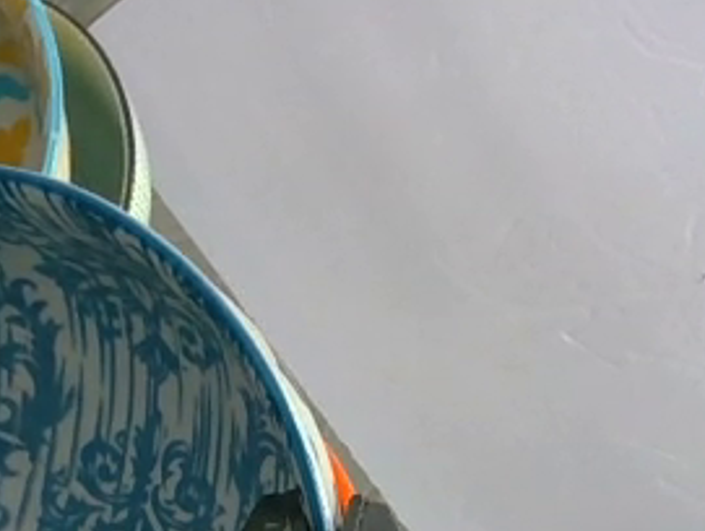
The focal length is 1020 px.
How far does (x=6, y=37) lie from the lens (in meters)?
0.238

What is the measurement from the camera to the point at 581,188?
1.935ft

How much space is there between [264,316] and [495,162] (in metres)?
0.172

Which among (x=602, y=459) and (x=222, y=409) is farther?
(x=602, y=459)

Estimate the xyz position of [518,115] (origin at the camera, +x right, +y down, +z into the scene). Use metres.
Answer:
(0.094, -0.083, 0.593)

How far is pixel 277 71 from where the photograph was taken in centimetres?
62.7

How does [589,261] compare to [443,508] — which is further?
[443,508]

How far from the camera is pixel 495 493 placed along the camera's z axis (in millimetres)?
624

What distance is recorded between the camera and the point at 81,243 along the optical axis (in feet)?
0.499

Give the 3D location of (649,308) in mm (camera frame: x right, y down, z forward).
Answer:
(169, 25, 588)

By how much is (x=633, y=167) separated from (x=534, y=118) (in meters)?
0.062

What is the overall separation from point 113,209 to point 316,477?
47 millimetres

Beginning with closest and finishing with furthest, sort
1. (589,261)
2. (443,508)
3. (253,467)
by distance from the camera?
(253,467), (589,261), (443,508)

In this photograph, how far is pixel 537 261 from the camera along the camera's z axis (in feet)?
1.972

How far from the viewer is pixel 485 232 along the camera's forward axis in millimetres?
607

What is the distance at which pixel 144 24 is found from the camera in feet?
2.112

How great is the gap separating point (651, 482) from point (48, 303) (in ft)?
1.662

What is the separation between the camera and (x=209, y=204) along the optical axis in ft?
2.127

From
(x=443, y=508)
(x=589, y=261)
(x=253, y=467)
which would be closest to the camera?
(x=253, y=467)

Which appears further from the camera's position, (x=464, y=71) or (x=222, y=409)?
(x=464, y=71)

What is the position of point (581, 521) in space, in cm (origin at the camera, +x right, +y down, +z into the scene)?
(14.0, 15.7, 61.2)

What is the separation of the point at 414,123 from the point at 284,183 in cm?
8.7

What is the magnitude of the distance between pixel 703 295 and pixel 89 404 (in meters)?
0.478
